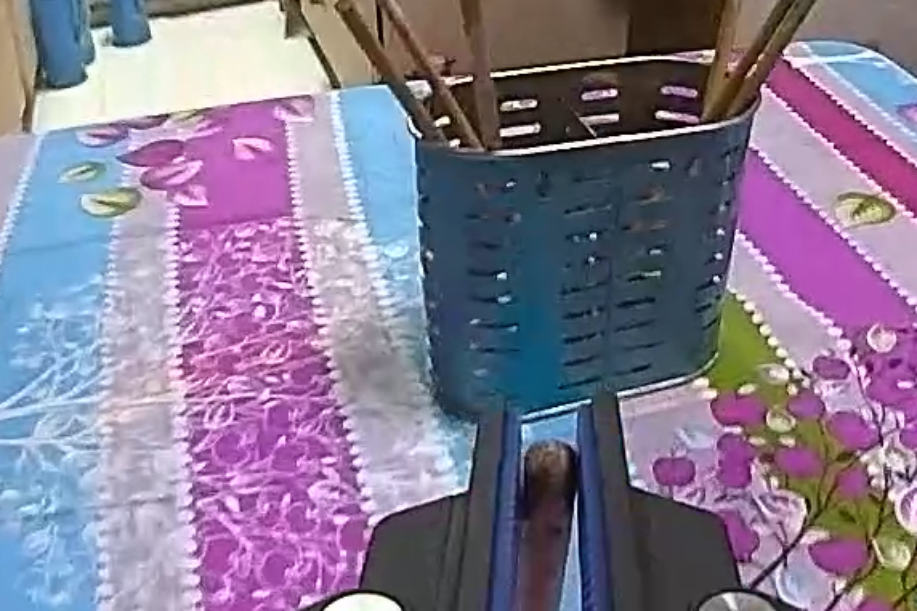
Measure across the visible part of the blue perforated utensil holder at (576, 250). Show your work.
Physical span ≈ 13.9 cm
Edge pixels: (422, 245), (734, 225)
Span in the image = √((734 − 422)² + (245 − 225)²) = 313 px
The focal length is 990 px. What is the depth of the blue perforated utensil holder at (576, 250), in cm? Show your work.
Distance = focal length × physical span / span in the image = 990 × 13.9 / 313 = 44.0 cm
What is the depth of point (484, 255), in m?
0.408
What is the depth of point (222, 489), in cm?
40.4
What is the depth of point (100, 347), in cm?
48.3
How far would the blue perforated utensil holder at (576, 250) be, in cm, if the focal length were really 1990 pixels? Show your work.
Distance = focal length × physical span / span in the image = 1990 × 13.9 / 313 = 88.4 cm
